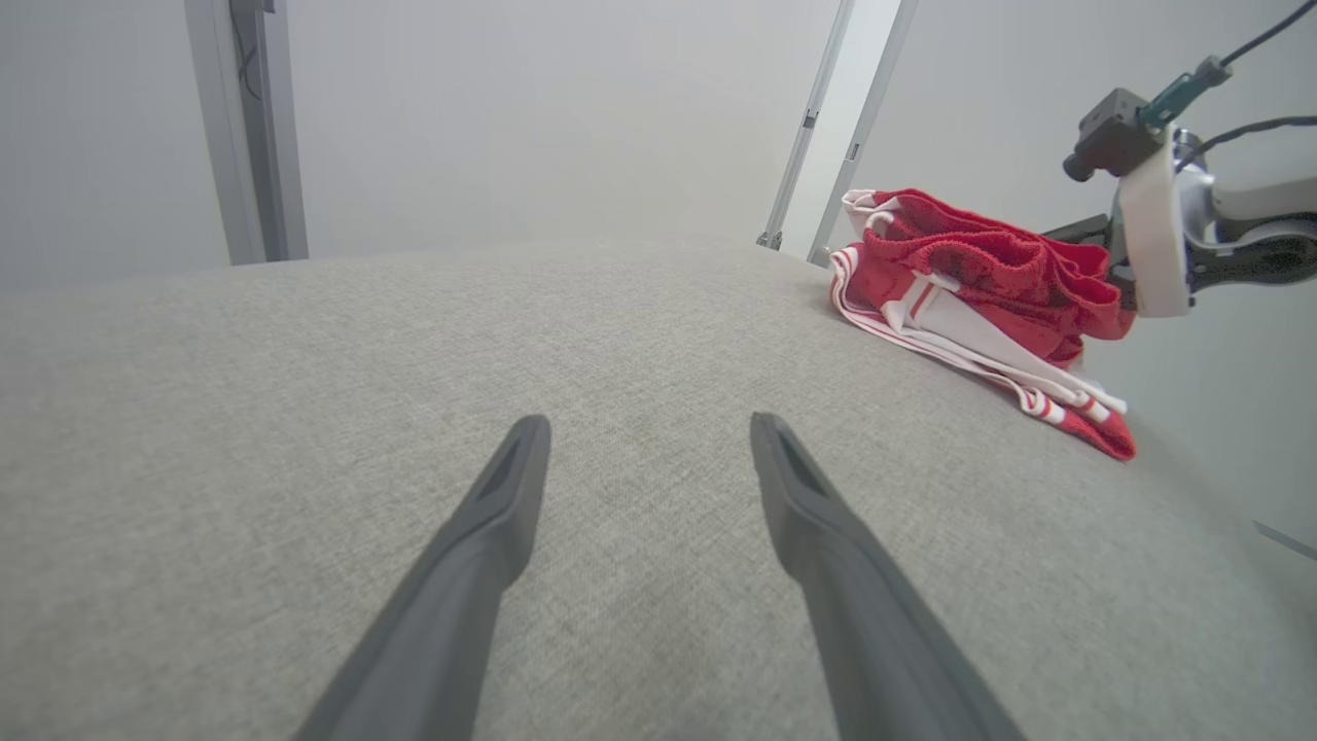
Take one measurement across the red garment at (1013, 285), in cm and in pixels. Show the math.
Real size: about 15.2 cm
Endpoints: (864, 240), (1132, 322)
Apparent size = sqrt((1132 - 864)^2 + (322 - 240)^2) = 280 px
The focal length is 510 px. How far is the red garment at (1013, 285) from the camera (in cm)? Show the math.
Depth = focal length * real size / apparent size = 510 * 15.2 / 280 = 27.7 cm
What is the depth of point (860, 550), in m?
0.070
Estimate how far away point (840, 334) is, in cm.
29.5
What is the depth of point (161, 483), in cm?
11.4
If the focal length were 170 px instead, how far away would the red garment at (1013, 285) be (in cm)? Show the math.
Depth = focal length * real size / apparent size = 170 * 15.2 / 280 = 9.2 cm
